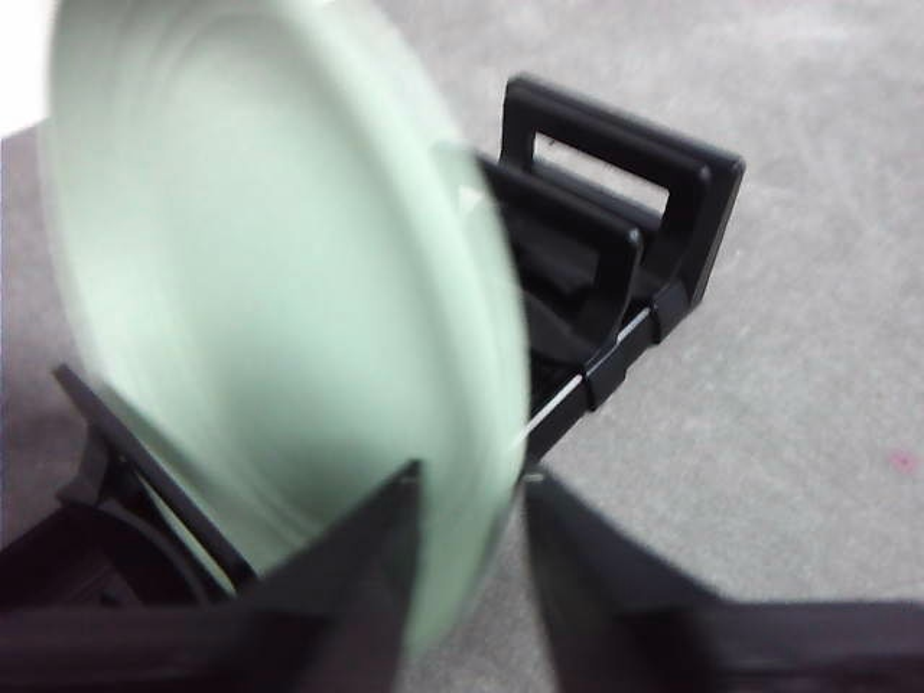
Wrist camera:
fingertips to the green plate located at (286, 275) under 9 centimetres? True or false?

true

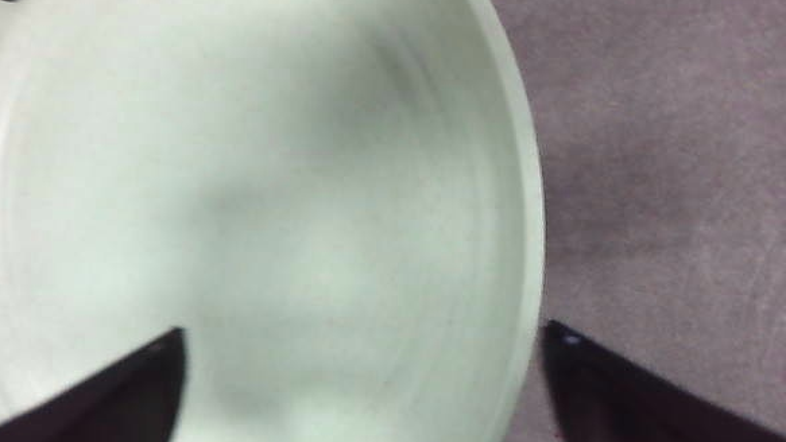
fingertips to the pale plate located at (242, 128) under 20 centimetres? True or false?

true

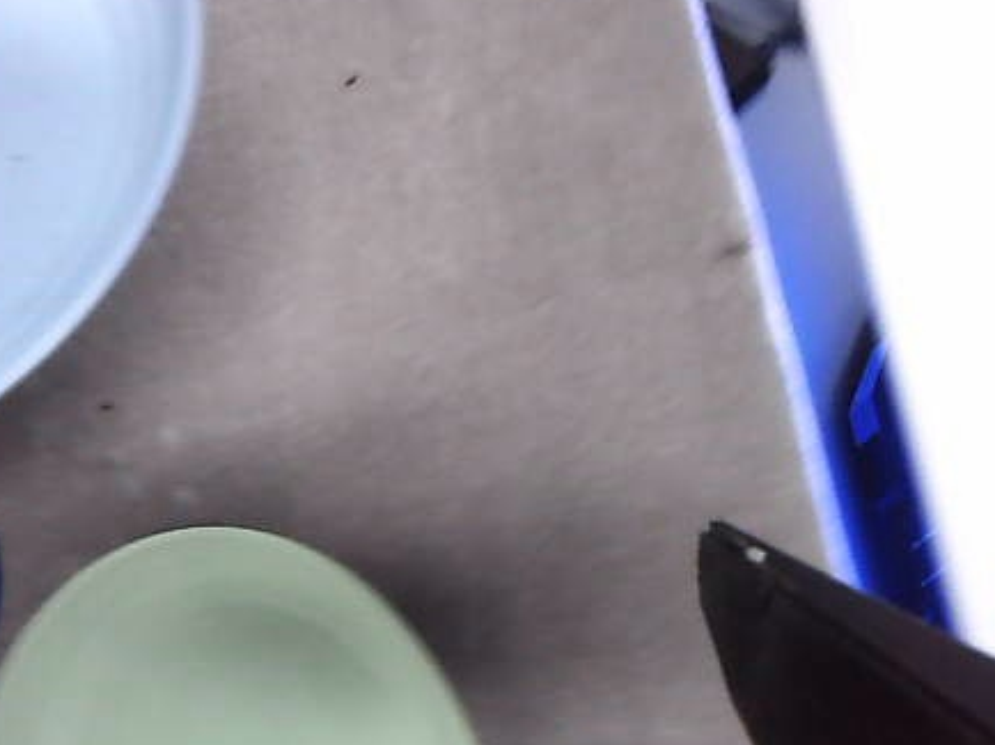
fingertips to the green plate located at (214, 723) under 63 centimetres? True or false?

true

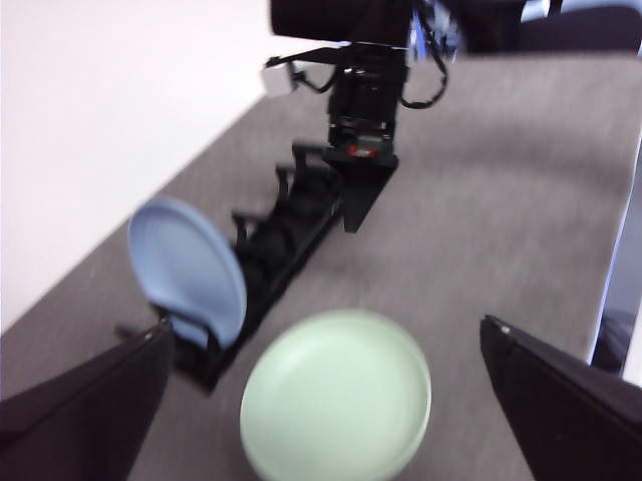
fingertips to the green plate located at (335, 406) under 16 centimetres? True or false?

false

